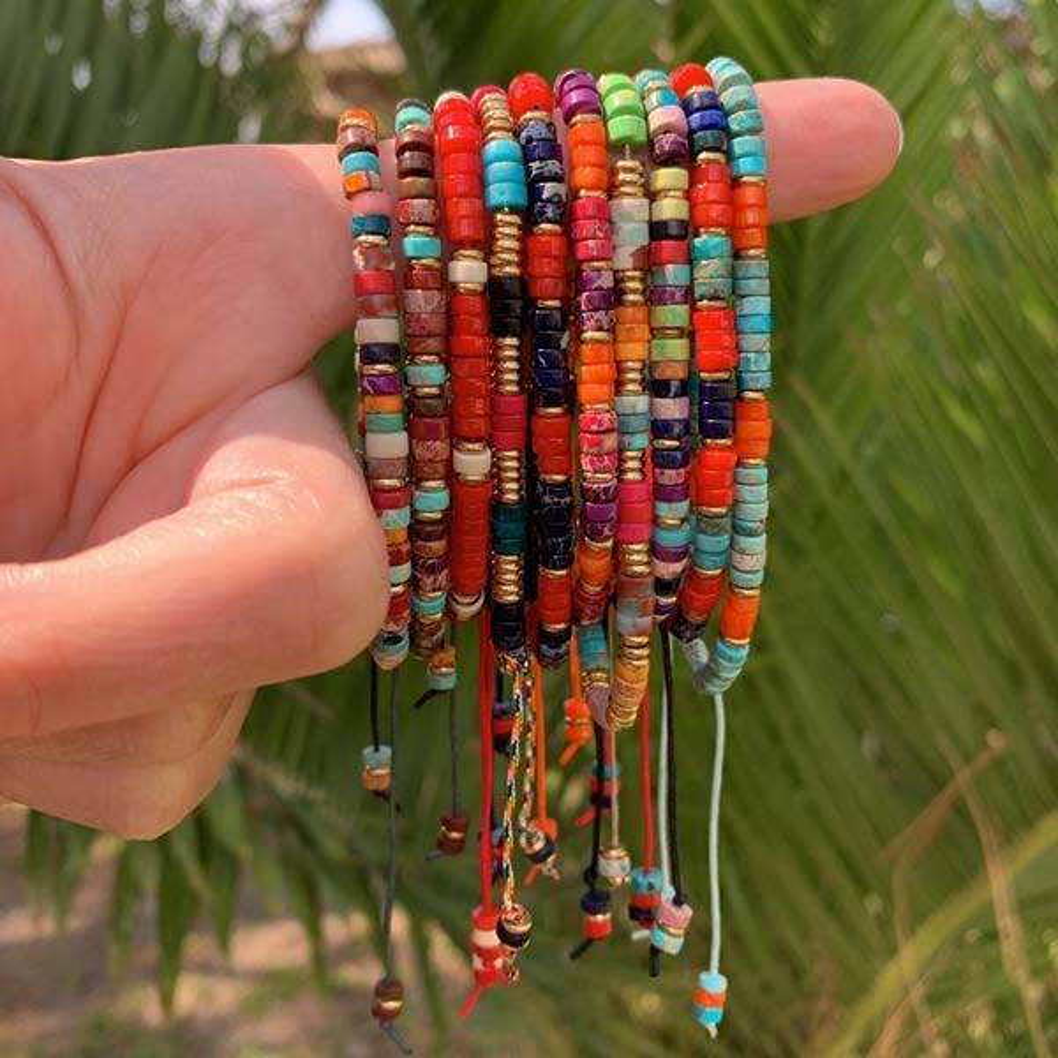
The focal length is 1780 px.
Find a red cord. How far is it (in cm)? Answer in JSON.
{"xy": [485, 752], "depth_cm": 22.4}
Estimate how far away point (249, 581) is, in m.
0.176
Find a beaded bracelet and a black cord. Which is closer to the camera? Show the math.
Beaded bracelet: at (632, 397), depth ≈ 20.6 cm
Black cord: at (672, 769), depth ≈ 22.9 cm
Compare the depths: 20.6 < 22.9
Answer: beaded bracelet
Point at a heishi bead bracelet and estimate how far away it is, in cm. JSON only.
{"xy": [563, 461], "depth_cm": 20.6}
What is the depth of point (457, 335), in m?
0.203
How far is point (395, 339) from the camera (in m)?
0.199
